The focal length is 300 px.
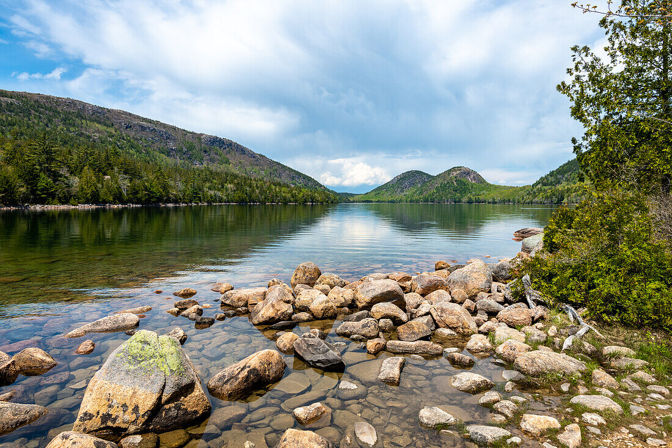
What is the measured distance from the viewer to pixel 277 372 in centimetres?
980

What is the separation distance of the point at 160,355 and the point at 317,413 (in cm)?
458

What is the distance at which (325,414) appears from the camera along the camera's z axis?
809 centimetres

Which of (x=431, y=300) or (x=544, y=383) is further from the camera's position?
(x=431, y=300)

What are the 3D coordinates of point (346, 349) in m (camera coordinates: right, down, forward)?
(0.43, 5.08, 12.02)

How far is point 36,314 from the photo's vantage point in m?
15.4

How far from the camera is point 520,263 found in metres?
18.0

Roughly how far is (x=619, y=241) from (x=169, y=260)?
3411 centimetres

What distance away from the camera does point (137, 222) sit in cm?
7050

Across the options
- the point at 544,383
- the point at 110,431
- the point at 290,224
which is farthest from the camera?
the point at 290,224

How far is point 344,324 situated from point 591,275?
35.0ft

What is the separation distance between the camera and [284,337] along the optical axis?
12320mm

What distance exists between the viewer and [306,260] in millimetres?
31250

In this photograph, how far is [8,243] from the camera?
3788 cm

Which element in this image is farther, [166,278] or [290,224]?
[290,224]

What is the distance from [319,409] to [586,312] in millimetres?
11702

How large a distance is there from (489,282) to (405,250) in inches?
763

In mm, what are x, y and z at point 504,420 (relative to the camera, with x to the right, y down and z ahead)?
(4223, 4935, 7441)

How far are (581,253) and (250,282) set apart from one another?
20153 millimetres

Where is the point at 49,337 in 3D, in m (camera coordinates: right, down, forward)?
(-12.30, 4.88, 12.74)

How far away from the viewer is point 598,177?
1655 cm

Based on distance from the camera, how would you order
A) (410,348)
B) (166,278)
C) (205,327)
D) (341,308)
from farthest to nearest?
1. (166,278)
2. (341,308)
3. (205,327)
4. (410,348)

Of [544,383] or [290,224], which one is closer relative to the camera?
[544,383]
